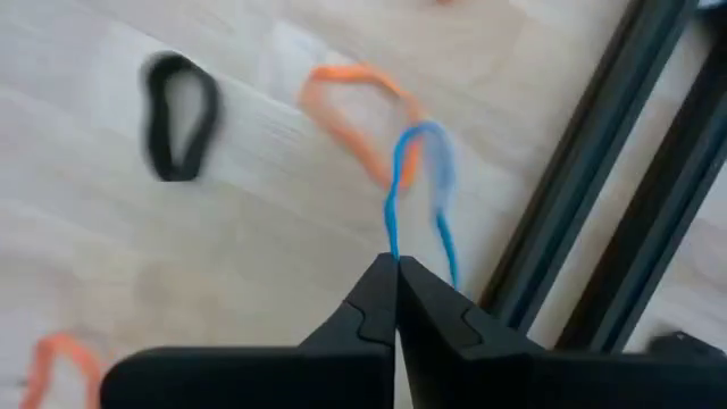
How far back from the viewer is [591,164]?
0.180 m

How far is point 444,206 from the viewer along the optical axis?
0.189 meters

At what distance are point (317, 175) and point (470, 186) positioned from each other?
0.256 ft

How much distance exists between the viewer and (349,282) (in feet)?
0.617

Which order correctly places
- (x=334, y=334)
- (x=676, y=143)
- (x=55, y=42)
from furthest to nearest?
(x=676, y=143)
(x=55, y=42)
(x=334, y=334)

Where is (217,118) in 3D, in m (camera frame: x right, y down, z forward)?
(-0.069, -0.041, 0.171)

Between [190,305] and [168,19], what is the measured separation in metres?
0.133

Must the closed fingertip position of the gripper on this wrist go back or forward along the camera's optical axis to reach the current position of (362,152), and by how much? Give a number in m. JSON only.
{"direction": "forward", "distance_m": 0.072}

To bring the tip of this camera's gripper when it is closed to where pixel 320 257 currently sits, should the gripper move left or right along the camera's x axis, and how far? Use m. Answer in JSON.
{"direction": "left", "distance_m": 0.033}

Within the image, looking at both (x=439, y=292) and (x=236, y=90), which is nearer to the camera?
(x=439, y=292)

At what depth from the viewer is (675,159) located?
18.7cm

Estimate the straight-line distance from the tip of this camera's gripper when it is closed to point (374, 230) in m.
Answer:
0.078

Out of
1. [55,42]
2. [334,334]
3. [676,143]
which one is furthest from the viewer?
[676,143]

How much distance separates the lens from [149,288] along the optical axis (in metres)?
0.177

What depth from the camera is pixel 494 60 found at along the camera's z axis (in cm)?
18.2

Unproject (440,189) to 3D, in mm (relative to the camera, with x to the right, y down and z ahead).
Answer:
(38, -9, 188)

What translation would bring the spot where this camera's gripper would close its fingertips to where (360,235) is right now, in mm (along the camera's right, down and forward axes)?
(-13, -4, 77)

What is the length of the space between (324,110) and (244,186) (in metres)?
0.053

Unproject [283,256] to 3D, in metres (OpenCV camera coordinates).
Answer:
(-0.041, 0.025, 0.183)

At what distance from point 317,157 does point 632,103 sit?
0.153 m

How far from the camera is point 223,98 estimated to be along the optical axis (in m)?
0.171

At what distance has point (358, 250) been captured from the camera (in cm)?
18.7

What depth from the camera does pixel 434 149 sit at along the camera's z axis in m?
0.185

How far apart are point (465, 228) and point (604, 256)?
0.260 feet

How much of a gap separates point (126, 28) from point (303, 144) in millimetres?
93

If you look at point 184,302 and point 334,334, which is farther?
point 184,302

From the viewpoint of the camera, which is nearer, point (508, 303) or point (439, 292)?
point (439, 292)
